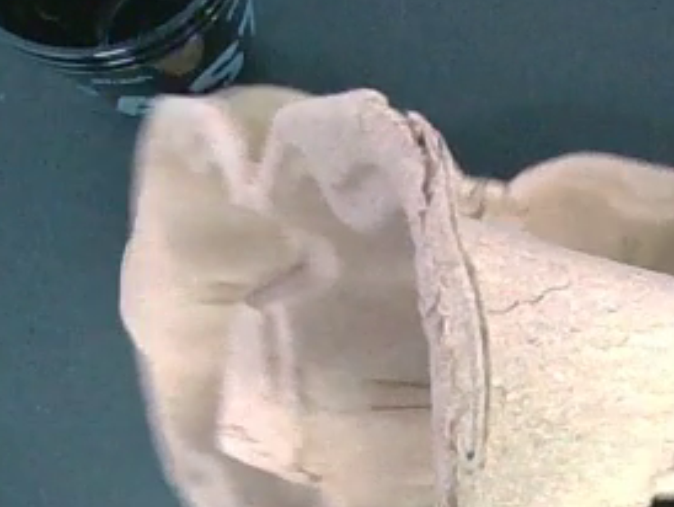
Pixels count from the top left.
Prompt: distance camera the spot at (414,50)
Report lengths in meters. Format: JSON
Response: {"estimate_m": 0.380}

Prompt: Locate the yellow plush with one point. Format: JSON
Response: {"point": null}

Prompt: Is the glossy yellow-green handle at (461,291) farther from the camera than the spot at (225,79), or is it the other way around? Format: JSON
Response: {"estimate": null}

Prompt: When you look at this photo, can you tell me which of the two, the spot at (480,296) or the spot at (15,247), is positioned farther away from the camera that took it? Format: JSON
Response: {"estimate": "spot at (15,247)"}

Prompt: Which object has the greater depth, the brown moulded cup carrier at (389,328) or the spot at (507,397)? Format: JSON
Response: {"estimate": "brown moulded cup carrier at (389,328)"}

